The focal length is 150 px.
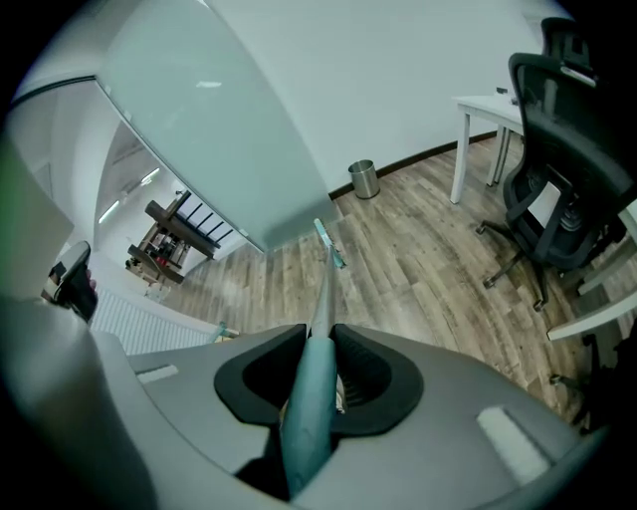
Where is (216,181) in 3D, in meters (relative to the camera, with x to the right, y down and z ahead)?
(-0.796, -0.529, 0.943)

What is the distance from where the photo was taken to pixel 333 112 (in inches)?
37.30

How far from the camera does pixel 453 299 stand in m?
0.646

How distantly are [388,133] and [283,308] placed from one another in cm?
178.9

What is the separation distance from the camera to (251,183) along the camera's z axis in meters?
1.010

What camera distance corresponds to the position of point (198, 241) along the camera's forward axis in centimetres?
183.4

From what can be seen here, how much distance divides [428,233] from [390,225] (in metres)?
0.285

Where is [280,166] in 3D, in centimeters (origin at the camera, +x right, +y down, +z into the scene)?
(-28.9, -59.4, 95.3)

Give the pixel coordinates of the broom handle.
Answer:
[308,418]

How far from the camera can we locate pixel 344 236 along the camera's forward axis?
48.30 inches

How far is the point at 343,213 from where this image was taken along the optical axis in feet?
4.537

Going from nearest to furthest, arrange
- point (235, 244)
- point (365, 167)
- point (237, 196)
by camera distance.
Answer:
1. point (237, 196)
2. point (365, 167)
3. point (235, 244)

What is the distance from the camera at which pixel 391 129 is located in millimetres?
1082

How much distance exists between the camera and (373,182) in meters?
1.256

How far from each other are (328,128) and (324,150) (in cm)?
19.4

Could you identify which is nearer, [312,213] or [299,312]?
[299,312]

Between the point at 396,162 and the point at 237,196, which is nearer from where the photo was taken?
the point at 237,196

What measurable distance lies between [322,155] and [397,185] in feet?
2.487
